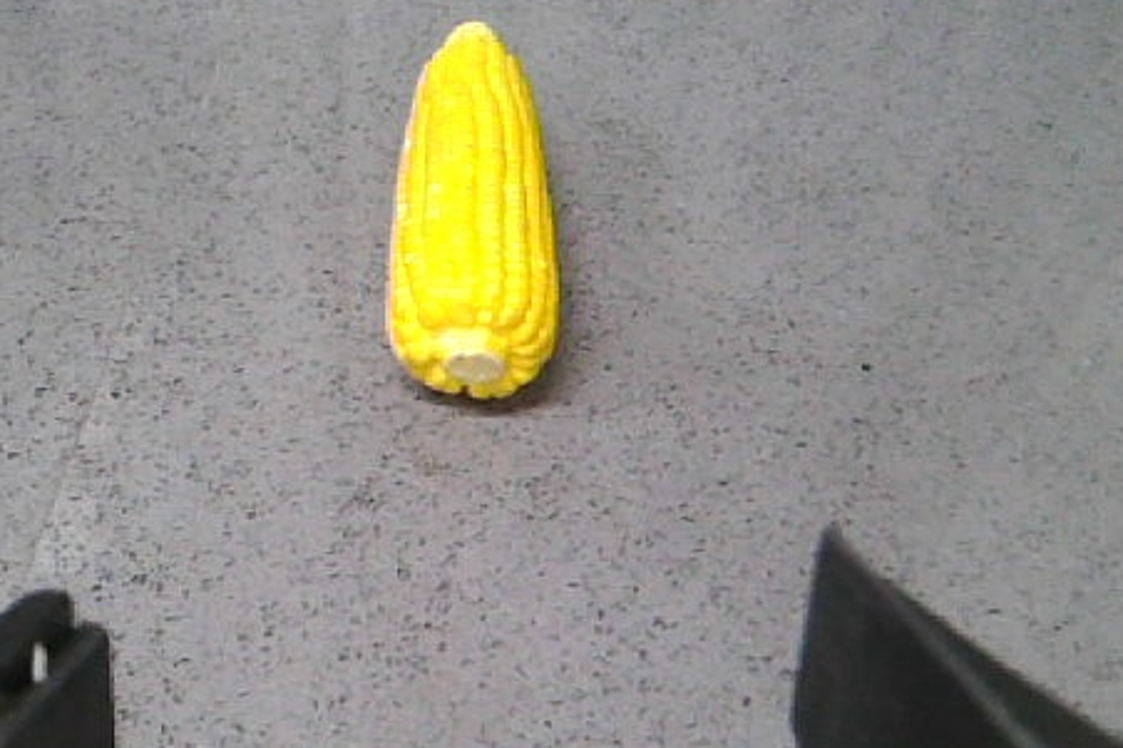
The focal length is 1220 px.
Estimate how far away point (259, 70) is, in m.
0.491
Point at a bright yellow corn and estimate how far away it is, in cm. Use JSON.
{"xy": [473, 269], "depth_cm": 34.9}
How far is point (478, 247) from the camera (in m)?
0.354
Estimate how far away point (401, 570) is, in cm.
32.8
